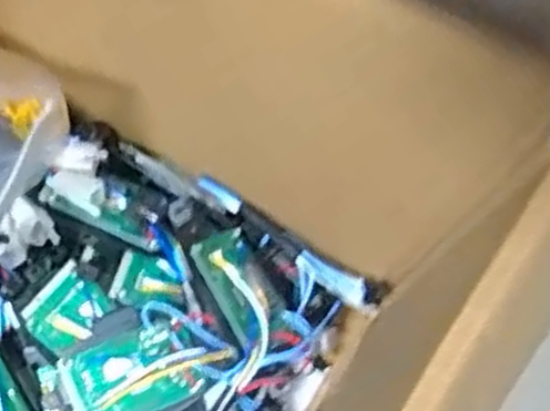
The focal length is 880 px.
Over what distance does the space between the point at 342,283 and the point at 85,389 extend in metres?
0.173

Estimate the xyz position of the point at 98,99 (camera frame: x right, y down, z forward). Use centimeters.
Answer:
(-10.9, -6.6, 54.1)

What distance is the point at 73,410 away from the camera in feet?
1.713

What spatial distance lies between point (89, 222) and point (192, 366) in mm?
110

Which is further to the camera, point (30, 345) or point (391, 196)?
point (30, 345)

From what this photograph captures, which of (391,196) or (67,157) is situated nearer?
(391,196)

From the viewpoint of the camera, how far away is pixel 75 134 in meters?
0.551

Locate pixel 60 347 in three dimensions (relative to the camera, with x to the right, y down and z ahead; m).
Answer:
(-0.133, 0.088, 0.537)

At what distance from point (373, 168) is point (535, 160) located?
0.578 feet

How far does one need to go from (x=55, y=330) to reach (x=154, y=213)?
0.097 metres

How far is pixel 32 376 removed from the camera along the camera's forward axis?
1.797 feet

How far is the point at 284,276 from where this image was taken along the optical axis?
23.14 inches

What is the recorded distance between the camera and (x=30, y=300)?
0.541 m

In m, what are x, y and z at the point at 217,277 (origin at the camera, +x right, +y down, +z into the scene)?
(-0.034, 0.043, 0.524)

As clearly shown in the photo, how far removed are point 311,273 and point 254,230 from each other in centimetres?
4.5

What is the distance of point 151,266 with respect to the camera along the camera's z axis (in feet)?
1.822

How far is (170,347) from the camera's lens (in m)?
0.529

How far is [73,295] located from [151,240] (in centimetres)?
6.0

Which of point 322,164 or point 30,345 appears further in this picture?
point 30,345

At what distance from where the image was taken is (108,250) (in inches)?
22.18

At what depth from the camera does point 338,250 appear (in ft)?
1.836
